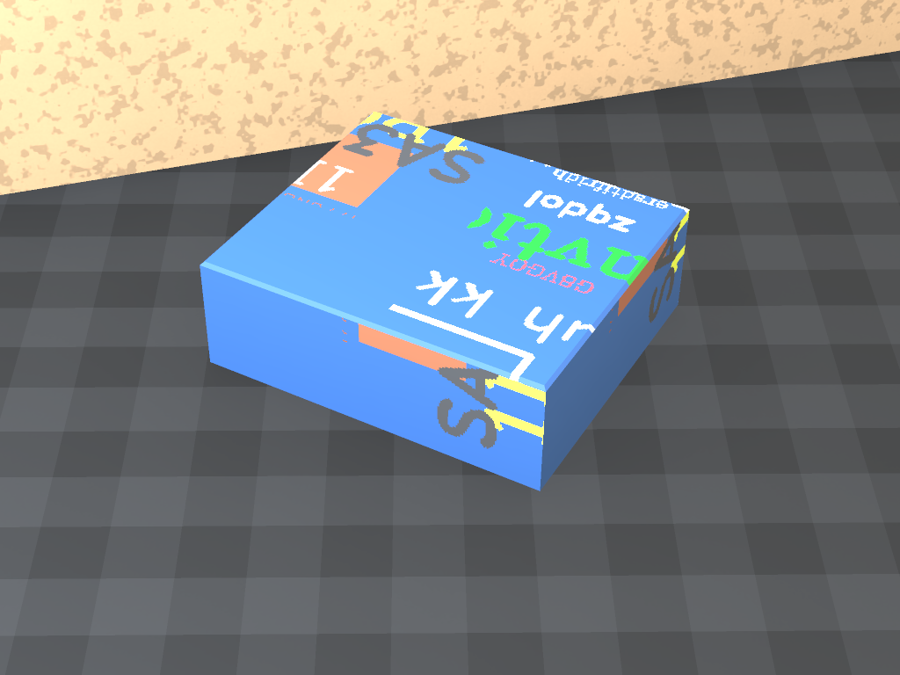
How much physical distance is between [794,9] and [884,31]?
0.03 meters

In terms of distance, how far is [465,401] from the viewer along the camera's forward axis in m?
0.34

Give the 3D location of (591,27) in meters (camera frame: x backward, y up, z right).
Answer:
(-0.446, 0.082, 0.038)

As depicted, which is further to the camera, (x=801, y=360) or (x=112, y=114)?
(x=112, y=114)

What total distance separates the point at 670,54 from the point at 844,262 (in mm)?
86

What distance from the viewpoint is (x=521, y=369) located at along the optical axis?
332 mm

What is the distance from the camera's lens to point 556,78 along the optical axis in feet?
1.48

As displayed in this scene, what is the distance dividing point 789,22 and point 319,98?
0.13m

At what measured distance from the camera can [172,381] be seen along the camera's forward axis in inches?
14.64

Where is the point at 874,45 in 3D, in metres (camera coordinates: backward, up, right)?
(-0.479, 0.083, 0.121)

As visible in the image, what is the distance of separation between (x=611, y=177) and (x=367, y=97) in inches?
2.63

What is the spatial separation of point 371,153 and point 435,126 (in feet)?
0.22

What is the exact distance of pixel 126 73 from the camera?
41.2cm

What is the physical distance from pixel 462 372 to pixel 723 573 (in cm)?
6.5

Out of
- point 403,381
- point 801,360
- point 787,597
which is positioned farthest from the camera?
point 801,360

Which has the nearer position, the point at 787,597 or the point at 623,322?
the point at 787,597

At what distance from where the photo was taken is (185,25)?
0.41 meters

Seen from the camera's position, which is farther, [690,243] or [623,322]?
[690,243]

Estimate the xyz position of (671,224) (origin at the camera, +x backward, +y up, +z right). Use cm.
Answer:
(-37.0, 2.5, 4.9)

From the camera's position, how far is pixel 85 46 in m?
0.41

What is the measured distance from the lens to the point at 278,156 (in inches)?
17.42

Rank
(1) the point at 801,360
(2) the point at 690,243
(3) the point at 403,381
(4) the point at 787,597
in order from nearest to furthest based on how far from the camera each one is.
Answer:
(4) the point at 787,597 → (3) the point at 403,381 → (1) the point at 801,360 → (2) the point at 690,243

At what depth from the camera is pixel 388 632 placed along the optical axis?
31.6 centimetres
